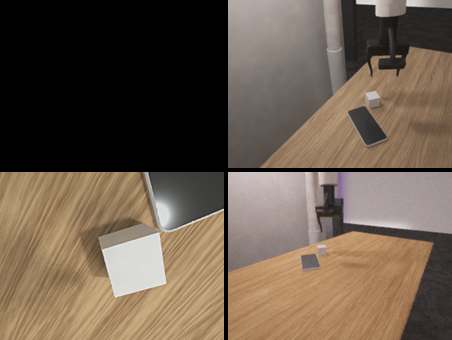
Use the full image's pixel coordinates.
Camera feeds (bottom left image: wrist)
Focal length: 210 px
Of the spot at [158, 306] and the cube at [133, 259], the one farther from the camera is the spot at [158, 306].
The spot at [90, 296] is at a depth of 20.6 cm.
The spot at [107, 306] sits 21.2 cm from the camera.
